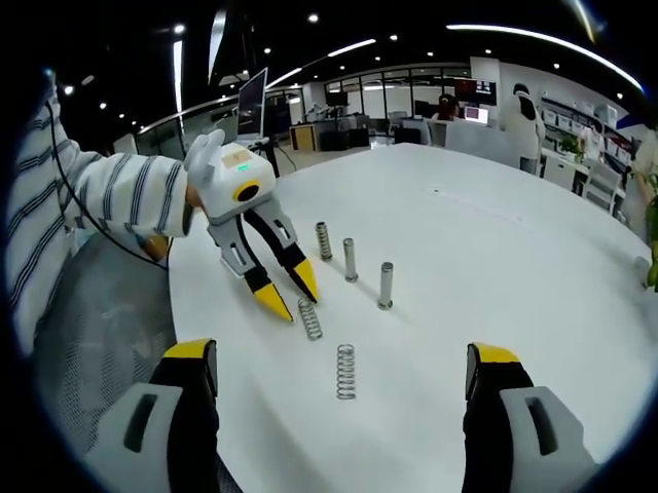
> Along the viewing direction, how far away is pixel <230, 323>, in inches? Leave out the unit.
9.3
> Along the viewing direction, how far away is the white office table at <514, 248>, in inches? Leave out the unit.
11.1
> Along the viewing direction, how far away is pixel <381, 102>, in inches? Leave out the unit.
185.4
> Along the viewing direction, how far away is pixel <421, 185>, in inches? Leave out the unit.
20.6
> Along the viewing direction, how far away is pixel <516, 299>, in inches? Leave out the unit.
8.1
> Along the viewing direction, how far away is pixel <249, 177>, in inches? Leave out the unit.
6.6
